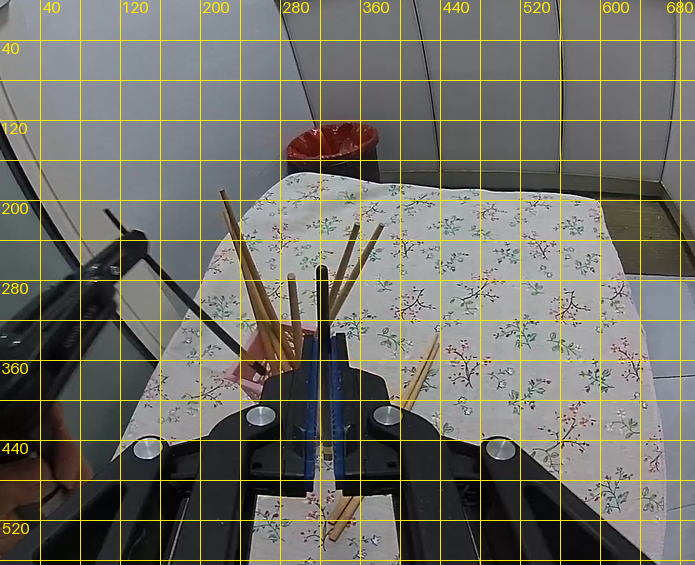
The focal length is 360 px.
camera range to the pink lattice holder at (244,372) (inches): 12.4
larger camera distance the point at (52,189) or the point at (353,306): point at (353,306)
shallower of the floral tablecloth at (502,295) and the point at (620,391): point at (620,391)
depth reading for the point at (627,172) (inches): 33.7
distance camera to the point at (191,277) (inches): 27.1
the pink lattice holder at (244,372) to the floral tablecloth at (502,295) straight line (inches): 12.2
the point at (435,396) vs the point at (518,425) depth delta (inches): 1.9
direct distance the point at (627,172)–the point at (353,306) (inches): 41.1
